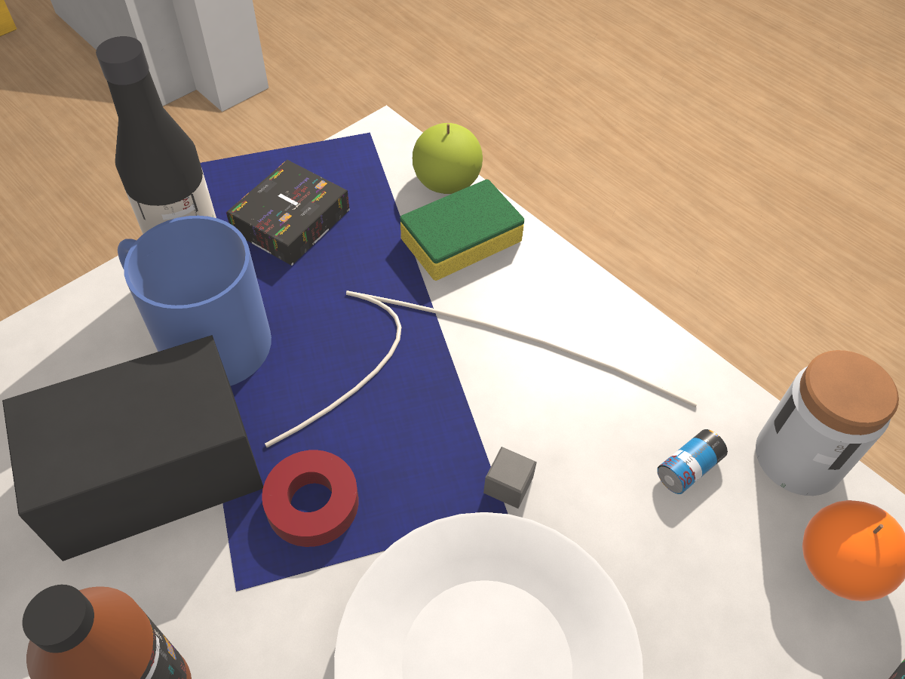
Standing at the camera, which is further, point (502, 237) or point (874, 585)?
point (502, 237)

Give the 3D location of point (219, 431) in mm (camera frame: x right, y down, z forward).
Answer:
(-157, 62, 564)

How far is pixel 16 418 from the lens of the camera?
0.57 meters

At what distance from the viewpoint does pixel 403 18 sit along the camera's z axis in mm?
2067

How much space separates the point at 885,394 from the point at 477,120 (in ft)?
4.62

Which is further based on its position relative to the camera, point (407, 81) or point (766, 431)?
point (407, 81)

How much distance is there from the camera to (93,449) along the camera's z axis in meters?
0.55

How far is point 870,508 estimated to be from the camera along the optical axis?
56.8cm

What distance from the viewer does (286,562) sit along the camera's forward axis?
0.59 meters

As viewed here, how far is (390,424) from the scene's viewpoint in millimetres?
662

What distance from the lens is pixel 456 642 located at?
56.1 centimetres

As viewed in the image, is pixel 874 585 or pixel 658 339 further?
pixel 658 339

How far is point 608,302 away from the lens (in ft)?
2.43

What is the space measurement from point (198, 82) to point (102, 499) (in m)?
1.50

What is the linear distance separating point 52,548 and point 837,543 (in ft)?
1.73

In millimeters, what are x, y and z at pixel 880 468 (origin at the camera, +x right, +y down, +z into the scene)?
(699, 210, 1369)

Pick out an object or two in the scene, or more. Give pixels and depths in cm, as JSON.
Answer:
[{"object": "mug", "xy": [195, 275], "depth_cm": 69.2}]

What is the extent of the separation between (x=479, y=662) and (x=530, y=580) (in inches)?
2.60
